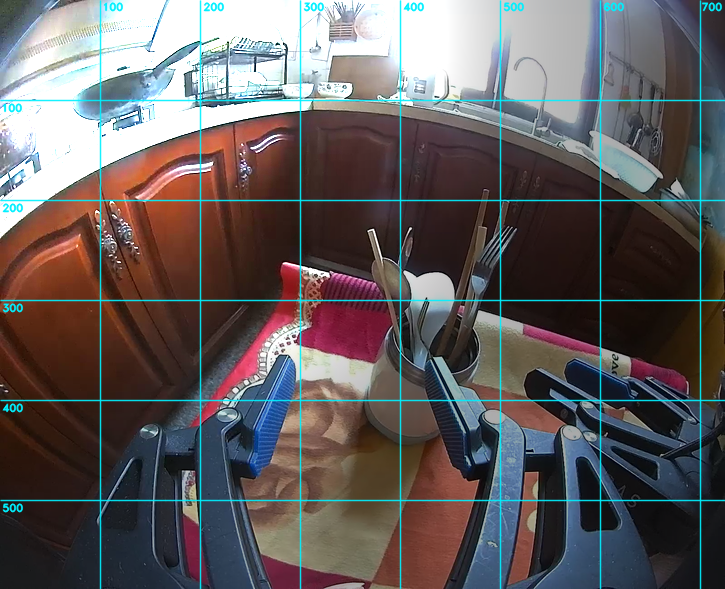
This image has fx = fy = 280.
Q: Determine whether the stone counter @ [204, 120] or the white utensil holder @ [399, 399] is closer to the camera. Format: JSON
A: {"value": "white utensil holder"}
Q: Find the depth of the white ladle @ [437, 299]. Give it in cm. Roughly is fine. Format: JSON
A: {"value_cm": 24}
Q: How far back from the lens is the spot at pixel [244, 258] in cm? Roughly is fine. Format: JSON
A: {"value_cm": 86}
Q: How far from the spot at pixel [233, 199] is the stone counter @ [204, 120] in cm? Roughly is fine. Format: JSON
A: {"value_cm": 26}
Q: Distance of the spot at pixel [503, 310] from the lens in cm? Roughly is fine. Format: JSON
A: {"value_cm": 106}
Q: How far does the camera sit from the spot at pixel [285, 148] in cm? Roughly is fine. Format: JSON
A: {"value_cm": 85}
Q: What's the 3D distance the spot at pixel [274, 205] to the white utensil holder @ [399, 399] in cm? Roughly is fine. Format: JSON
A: {"value_cm": 87}
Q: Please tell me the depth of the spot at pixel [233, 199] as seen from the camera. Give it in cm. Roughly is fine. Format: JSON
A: {"value_cm": 71}
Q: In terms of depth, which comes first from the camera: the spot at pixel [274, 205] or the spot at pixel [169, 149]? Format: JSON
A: {"value": "spot at pixel [169, 149]"}
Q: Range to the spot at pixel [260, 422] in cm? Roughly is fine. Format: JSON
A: {"value_cm": 8}
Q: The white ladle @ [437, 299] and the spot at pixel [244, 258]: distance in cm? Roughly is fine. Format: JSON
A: {"value_cm": 77}
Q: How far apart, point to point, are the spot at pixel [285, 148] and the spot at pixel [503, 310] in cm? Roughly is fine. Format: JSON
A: {"value_cm": 106}
